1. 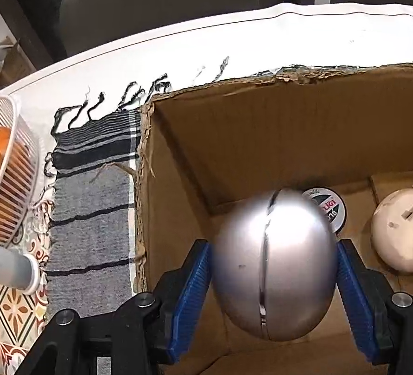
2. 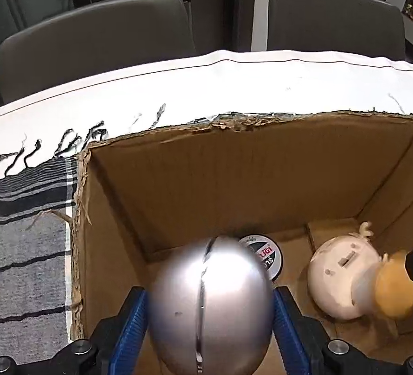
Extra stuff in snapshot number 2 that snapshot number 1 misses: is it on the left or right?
right
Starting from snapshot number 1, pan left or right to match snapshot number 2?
right
